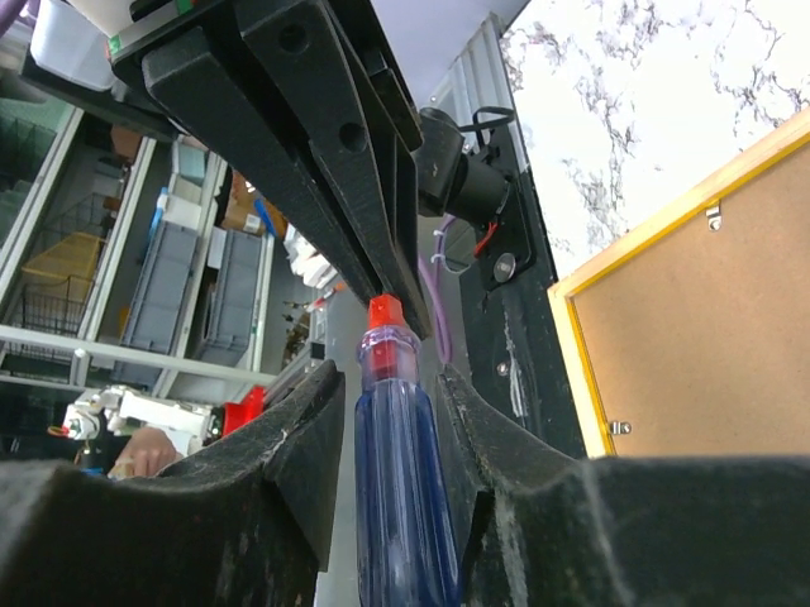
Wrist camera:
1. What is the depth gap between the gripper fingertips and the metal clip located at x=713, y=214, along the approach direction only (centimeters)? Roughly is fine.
17 centimeters.
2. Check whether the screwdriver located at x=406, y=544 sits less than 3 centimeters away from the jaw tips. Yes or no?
No.
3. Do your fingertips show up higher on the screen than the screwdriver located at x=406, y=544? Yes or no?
Yes.
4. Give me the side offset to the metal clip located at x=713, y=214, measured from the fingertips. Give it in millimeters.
Right 201 millimeters.
